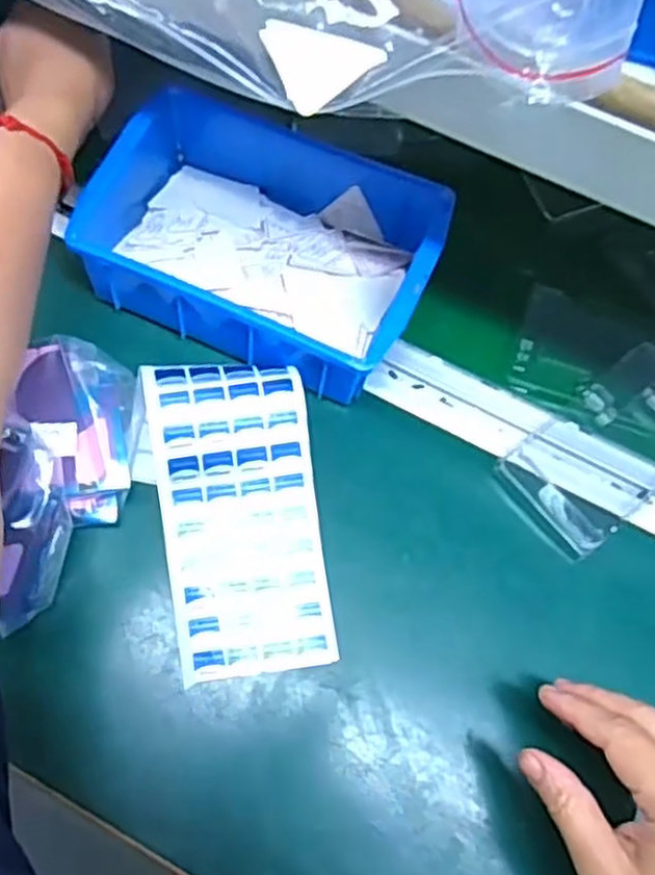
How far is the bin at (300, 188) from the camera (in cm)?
48.7
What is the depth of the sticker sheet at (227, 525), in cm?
45.4
